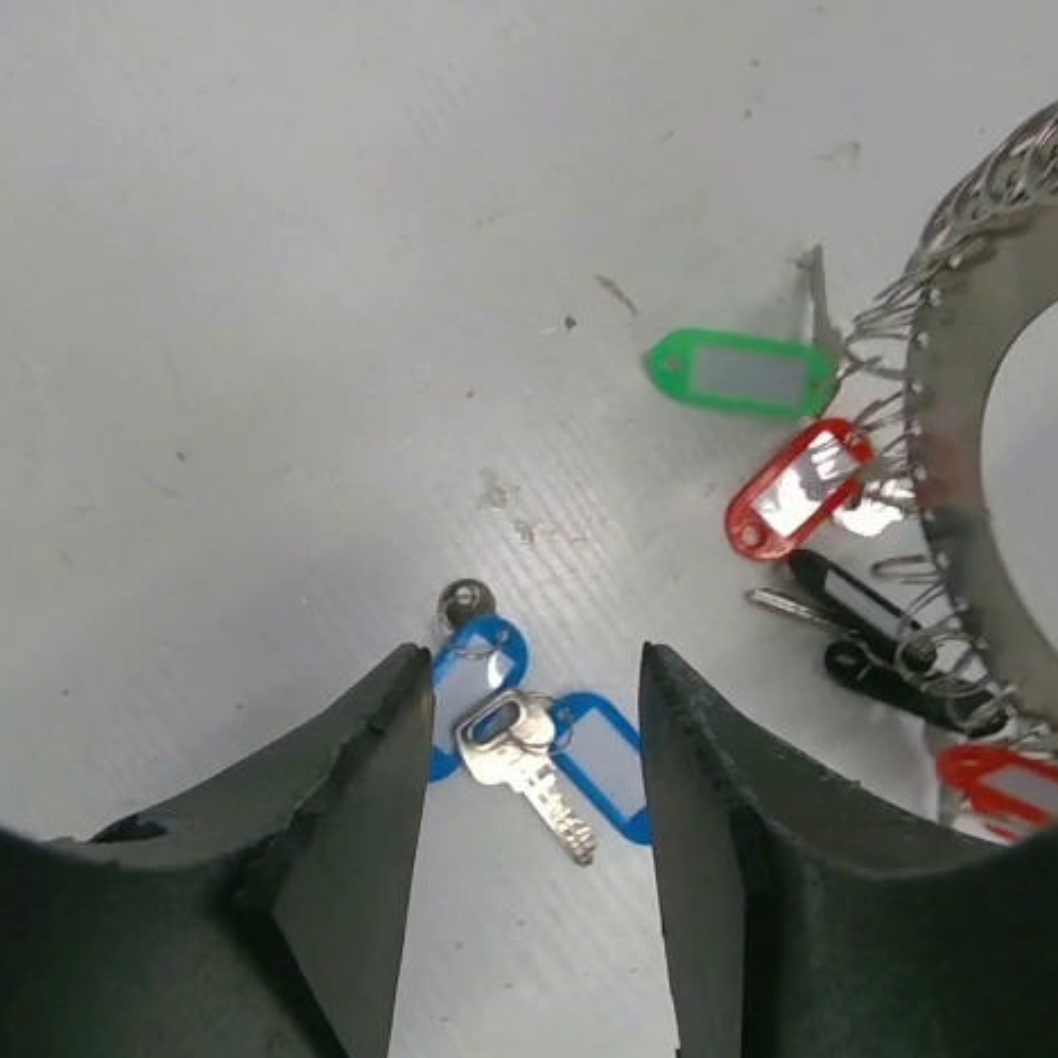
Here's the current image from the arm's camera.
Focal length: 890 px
> In standard image pixel coordinates, would the check x(the blue-tagged key near column 595, row 747) < x(the red tag near column 805, row 480) pass?
Yes.
> If someone at the camera is told to take the leftmost of the two, which do they pick, the blue-tagged key near column 595, row 747 or the red tag near column 805, row 480?
The blue-tagged key.
> If the items were numbered upward starting from the bottom of the picture, which of the blue-tagged key near column 595, row 747 or the red tag near column 805, row 480 gets the smaller number?
The blue-tagged key.
> If the items were listed from top to bottom as they appear in the image, would the blue-tagged key near column 595, row 747 come after the red tag near column 805, row 480?
Yes.
